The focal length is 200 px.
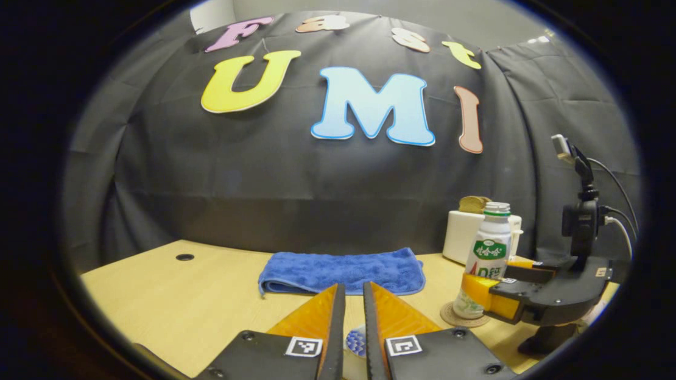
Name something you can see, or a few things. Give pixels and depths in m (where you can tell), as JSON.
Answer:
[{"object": "wooden table", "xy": [190, 307]}, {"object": "bottle", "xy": [489, 251], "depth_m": 0.197}, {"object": "teapot", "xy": [355, 348]}, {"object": "folded blue towel", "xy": [342, 270], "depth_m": 0.422}]

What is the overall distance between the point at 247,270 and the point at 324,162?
413mm

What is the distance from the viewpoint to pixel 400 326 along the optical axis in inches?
2.83

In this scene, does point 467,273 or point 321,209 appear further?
point 321,209

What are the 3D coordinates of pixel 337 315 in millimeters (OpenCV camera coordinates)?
(-2, 78, 89)

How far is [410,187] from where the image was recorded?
0.612 metres

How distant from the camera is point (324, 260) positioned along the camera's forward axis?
1.602 feet

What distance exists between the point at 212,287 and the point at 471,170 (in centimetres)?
89.0

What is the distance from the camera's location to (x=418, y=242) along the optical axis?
0.623 metres

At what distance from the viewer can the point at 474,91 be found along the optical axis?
2.040 ft

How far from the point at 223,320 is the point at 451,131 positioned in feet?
2.856

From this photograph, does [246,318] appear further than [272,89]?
No

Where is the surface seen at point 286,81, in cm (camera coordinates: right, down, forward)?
(-19.3, -44.3, 59.5)

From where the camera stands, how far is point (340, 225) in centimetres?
60.4

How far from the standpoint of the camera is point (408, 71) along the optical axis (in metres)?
0.617

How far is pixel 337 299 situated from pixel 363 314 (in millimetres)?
239

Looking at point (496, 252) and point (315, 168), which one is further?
point (315, 168)

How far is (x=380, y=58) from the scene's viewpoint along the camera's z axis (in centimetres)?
61.9
